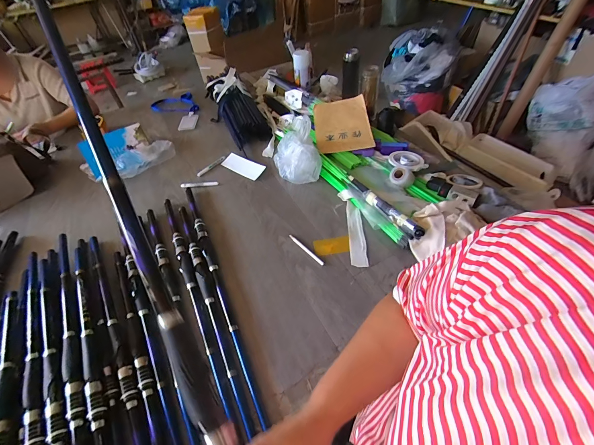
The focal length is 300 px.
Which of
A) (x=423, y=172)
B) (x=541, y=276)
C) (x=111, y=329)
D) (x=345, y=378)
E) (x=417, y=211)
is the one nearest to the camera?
(x=541, y=276)

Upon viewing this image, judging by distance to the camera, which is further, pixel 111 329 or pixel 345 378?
pixel 111 329

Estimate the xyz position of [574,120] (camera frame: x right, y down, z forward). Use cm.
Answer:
(170.4, -62.6, 182.5)

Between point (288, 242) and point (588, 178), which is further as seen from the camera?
point (588, 178)

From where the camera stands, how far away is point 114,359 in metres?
0.580

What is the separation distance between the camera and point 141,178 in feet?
3.245

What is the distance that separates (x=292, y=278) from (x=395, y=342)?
36.9 centimetres

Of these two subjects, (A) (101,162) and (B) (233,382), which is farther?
(B) (233,382)

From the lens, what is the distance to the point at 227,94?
1250mm

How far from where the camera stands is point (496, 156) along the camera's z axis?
4.083 ft

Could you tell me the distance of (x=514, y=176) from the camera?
1196 mm

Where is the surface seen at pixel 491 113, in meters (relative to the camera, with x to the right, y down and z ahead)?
(1.488, -0.837, 2.269)

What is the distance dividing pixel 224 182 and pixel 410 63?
7.226 ft

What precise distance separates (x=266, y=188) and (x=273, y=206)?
0.089 m

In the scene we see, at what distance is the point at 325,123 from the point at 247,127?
29.3 centimetres

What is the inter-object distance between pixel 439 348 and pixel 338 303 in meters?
0.395

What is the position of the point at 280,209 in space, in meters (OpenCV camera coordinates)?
(-0.049, -0.039, 0.864)

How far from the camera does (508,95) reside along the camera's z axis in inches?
85.87

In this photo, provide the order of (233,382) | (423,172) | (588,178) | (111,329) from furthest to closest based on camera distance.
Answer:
(588,178)
(423,172)
(111,329)
(233,382)

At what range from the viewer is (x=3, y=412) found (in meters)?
0.510

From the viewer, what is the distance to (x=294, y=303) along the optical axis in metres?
0.654

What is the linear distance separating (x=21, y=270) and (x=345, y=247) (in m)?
0.830

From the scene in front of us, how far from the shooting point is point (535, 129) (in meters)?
2.012
